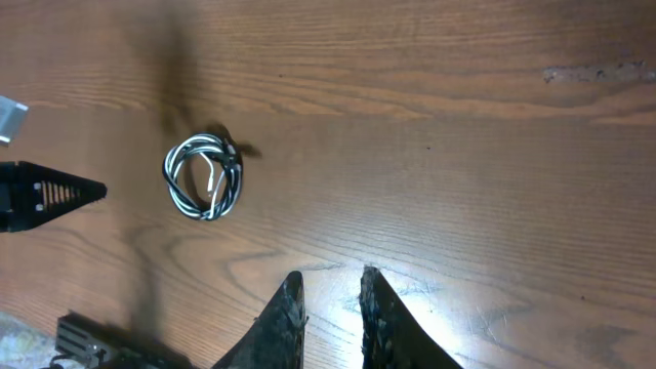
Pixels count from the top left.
Ranking the point at (431, 168) and the point at (232, 16) by depth, the farther comes out as the point at (232, 16).
Ranking the point at (426, 97) and the point at (236, 164) by depth, the farther comes out as the point at (236, 164).
Ranking the point at (297, 265) and the point at (501, 201) by depth, the farther comes out as the point at (297, 265).
